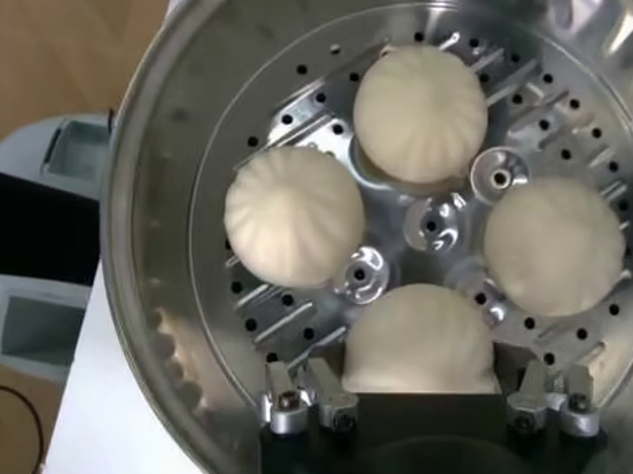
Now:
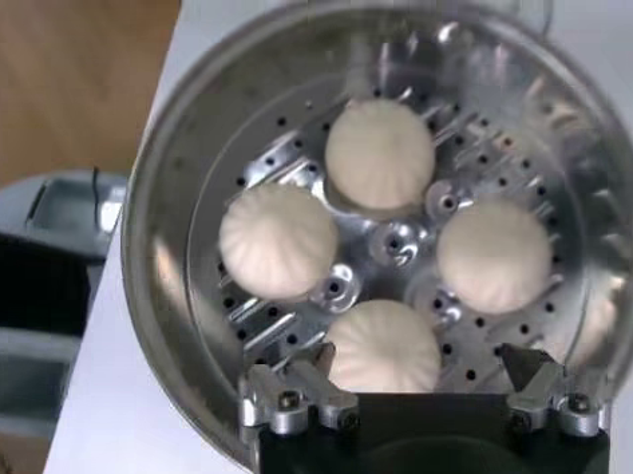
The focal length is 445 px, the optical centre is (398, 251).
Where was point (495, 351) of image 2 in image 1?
[546, 358]
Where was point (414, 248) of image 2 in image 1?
[454, 232]
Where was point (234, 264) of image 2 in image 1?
[242, 244]
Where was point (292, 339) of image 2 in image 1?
[309, 333]
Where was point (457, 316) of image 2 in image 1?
[502, 315]
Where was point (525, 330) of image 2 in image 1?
[582, 335]
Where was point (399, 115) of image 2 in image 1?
[445, 66]
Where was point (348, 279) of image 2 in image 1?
[376, 266]
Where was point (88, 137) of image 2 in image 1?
[105, 77]
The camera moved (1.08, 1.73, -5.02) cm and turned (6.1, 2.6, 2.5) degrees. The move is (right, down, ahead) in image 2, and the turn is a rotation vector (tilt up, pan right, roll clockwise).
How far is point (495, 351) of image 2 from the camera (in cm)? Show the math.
Match in image 1: (546, 358)
Lens distortion: small
Without the rotation = (546, 358) rotated by (-6.1, -2.6, -2.5) degrees = (534, 401)
Shift in y = 401 − 351 = 50 px
Pixels from centre = 401 − 251 = 150 px
Depth = (focal length × move down − pixels from centre × move ahead) / shift = (445 × 1.73 − 150 × (-5.02)) / 50 = (769.85 − (-753)) / 50 = 1522.85 / 50 = 30.5 cm
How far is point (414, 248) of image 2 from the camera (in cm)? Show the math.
Match in image 1: (454, 232)
Lens distortion: small
Without the rotation = (454, 232) rotated by (-6.1, -2.6, -2.5) degrees = (434, 277)
Shift in y = 277 − 248 = 29 px
Pixels from centre = 277 − 251 = 26 px
Depth = (focal length × move down − pixels from centre × move ahead) / shift = (445 × 1.73 − 26 × (-5.02)) / 29 = (769.85 − (-130.52)) / 29 = 900.37 / 29 = 31.0 cm
